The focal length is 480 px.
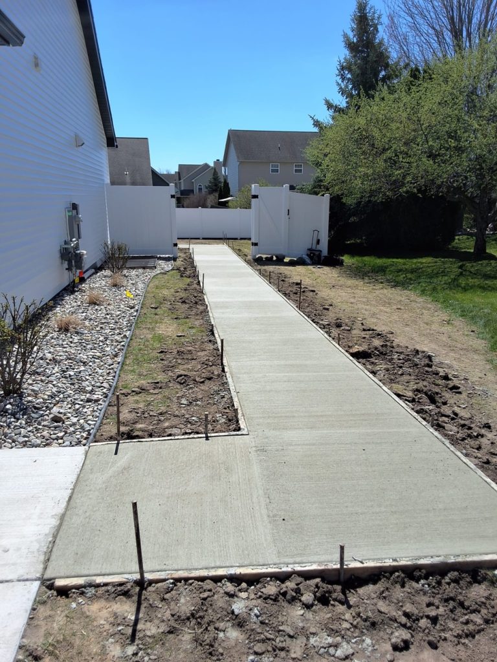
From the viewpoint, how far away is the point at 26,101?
315 inches

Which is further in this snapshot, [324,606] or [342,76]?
[342,76]

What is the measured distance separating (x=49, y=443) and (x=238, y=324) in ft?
13.4

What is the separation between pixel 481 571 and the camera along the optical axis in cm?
273

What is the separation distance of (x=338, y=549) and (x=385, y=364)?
3.75 metres

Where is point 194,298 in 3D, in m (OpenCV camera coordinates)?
(-1.12, -0.68, 9.84)

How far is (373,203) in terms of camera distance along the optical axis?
736 inches

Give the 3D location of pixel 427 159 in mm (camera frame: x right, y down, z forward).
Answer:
(5391, -5176, 14312)

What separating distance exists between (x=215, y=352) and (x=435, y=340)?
12.0 ft

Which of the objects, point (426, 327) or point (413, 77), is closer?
point (426, 327)

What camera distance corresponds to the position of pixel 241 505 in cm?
323

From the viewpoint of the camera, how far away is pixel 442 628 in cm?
238

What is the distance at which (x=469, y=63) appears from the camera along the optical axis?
14.0 metres

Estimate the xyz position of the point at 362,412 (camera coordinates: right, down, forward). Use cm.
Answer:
(110, 79, 461)

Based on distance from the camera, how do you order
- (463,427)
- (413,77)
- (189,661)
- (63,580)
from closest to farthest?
(189,661)
(63,580)
(463,427)
(413,77)

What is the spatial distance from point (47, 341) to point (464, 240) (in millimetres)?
19882

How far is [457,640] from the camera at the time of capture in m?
2.31

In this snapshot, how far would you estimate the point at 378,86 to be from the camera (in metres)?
18.7

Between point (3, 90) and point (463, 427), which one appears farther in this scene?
point (3, 90)

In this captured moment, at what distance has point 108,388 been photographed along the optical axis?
17.0ft

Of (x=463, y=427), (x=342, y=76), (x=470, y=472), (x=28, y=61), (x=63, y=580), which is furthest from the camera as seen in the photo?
(x=342, y=76)

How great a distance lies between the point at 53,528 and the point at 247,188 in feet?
96.0

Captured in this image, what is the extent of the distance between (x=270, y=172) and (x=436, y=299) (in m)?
30.9
